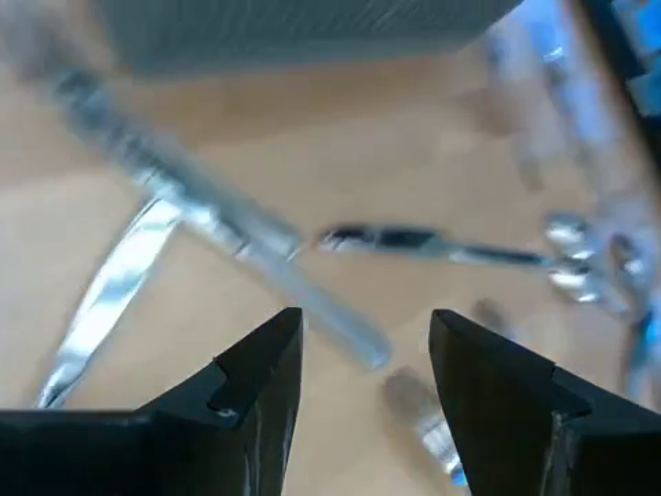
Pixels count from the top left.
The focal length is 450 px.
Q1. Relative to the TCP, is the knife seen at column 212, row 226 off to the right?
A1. no

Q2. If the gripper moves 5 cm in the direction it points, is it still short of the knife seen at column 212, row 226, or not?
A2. yes

